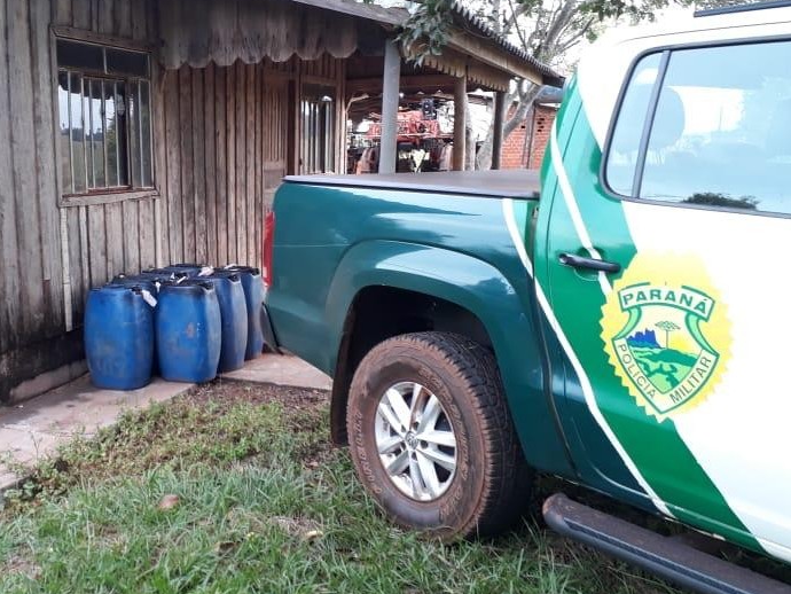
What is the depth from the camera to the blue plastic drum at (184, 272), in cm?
702.0
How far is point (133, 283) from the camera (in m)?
6.55
